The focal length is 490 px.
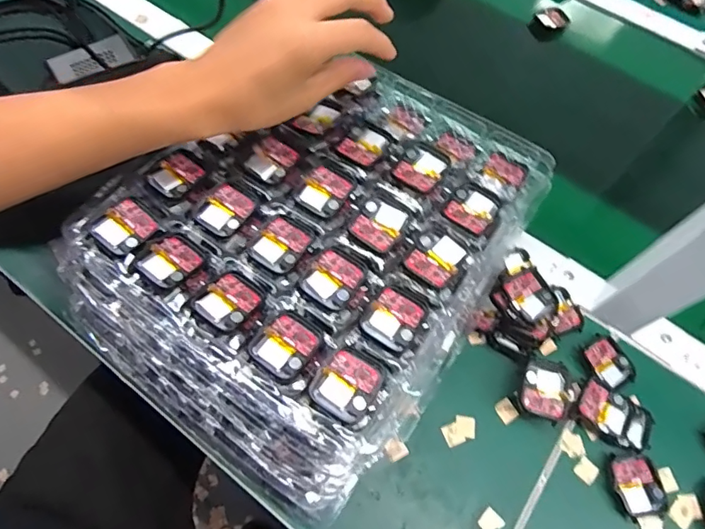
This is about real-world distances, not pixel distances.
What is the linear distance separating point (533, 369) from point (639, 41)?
0.523 meters

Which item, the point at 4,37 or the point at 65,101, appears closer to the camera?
the point at 65,101

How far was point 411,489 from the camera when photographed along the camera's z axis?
388 mm

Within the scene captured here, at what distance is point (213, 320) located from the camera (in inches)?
12.46

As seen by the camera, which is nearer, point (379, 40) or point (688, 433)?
point (379, 40)

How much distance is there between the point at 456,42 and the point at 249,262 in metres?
0.548

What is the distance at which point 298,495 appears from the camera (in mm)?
343

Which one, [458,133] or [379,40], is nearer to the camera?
[379,40]

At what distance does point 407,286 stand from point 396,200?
72 millimetres

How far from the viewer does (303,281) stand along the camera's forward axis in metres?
0.339

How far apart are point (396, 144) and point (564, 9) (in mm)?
444

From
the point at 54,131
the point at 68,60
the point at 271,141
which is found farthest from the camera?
the point at 68,60

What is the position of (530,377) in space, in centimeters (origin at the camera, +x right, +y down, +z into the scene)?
(14.4, 9.2, 40.5)

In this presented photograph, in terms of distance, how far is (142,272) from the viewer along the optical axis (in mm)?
331

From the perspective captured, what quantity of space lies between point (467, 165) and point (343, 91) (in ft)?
0.402

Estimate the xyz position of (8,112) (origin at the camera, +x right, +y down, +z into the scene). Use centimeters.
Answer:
(-21.9, -9.7, 30.3)

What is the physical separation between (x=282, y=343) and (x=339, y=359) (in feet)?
0.128

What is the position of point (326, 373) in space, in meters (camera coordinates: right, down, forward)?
(-0.017, 0.068, 0.308)

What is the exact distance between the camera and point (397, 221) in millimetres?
363

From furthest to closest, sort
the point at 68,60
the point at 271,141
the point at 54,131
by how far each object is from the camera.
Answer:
the point at 68,60 > the point at 271,141 > the point at 54,131

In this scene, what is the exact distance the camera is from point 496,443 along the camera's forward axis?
1.331 feet

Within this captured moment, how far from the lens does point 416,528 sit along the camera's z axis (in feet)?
1.231

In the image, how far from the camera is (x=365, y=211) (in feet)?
1.197
